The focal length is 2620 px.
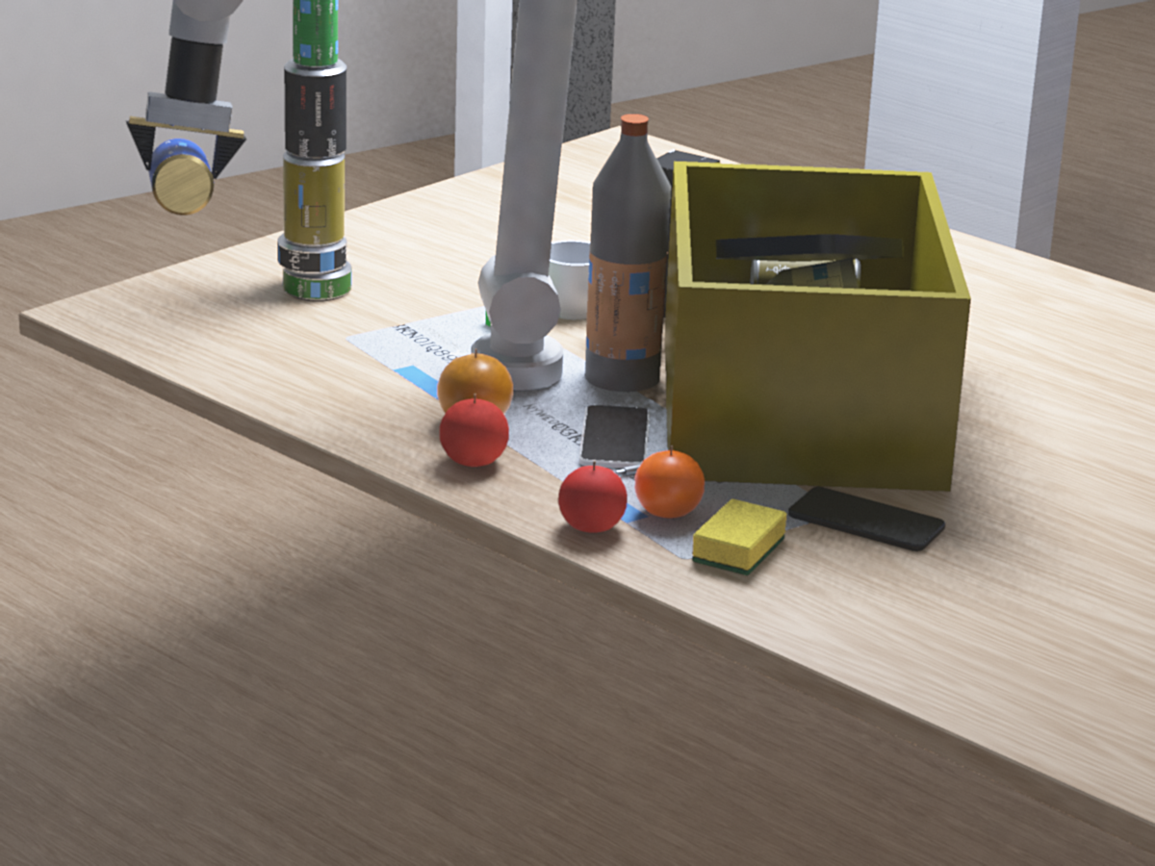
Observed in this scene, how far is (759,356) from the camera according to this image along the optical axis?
2.719m

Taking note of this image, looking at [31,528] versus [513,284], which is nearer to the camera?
[513,284]

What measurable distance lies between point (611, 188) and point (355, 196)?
2503 millimetres

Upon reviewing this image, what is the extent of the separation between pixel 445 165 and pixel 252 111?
425 millimetres

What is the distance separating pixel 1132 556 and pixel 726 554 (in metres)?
0.421

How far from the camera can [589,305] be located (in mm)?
2975

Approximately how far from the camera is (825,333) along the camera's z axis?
270.6 centimetres

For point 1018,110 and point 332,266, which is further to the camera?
point 1018,110

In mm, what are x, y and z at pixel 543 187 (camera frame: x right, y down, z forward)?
(-38, -272, 2899)

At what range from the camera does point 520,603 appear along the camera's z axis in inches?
148.92

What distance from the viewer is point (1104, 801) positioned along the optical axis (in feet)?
7.332

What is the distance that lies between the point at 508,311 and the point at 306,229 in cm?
35.2

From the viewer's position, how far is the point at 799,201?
3055 millimetres

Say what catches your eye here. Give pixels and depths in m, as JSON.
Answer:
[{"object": "can", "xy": [314, 201], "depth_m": 3.146}]

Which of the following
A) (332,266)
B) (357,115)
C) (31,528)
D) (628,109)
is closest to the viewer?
(332,266)

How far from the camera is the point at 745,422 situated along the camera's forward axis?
9.023 feet

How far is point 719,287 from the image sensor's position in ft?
8.827

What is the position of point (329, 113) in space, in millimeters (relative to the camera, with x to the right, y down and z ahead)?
(-294, -380, 3110)
